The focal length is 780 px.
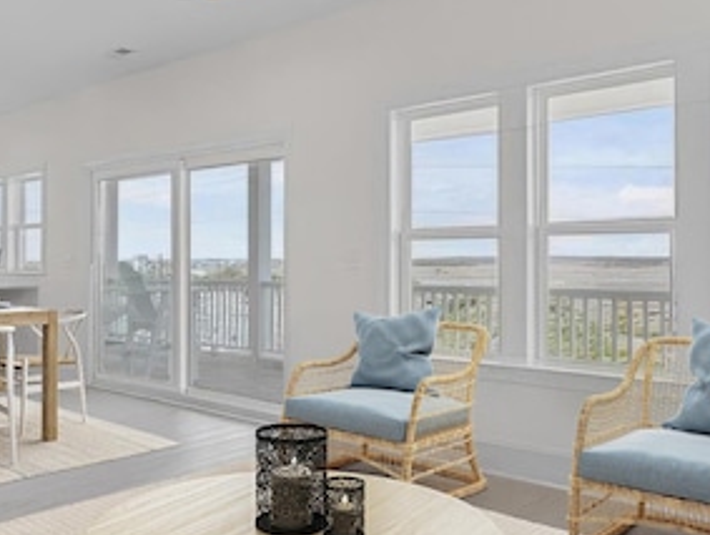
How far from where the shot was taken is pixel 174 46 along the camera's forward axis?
5.80m

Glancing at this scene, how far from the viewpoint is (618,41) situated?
365 cm

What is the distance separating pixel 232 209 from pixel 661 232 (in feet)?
11.5

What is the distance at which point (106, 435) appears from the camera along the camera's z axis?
5118 mm

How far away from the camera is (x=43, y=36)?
5553 mm

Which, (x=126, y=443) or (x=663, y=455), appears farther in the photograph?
(x=126, y=443)

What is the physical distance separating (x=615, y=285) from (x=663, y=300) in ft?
0.82

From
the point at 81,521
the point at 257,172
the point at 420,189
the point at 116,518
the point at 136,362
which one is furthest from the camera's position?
the point at 136,362

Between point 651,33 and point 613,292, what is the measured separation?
1.26 m

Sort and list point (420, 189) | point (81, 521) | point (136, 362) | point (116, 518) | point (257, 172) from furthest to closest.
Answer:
1. point (136, 362)
2. point (257, 172)
3. point (420, 189)
4. point (81, 521)
5. point (116, 518)

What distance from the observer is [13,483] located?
160 inches

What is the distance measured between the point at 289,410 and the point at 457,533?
1.88 metres

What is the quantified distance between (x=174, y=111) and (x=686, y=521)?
4839 mm

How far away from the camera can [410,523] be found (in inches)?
88.8

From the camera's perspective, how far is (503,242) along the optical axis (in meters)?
4.20

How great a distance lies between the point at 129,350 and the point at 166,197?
1.47 metres

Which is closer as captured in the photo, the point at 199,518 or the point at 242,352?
the point at 199,518

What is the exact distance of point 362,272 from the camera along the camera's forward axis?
15.9 feet

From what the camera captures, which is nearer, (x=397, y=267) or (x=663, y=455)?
(x=663, y=455)

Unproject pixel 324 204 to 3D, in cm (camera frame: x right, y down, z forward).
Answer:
(-19, -42, 506)

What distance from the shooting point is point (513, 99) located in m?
4.08

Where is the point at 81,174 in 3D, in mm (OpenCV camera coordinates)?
(-2500, -872, 7254)

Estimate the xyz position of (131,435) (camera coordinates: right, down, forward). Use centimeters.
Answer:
(-141, 106, 513)
